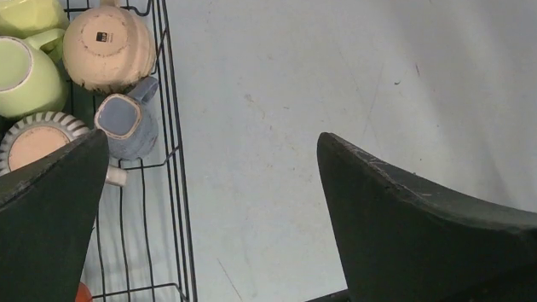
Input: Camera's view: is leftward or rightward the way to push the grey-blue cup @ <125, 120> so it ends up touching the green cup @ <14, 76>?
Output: leftward
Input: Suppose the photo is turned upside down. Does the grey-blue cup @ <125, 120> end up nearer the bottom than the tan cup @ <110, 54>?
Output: no
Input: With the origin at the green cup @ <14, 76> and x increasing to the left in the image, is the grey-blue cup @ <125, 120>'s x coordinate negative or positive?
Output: negative
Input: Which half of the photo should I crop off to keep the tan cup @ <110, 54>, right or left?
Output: right
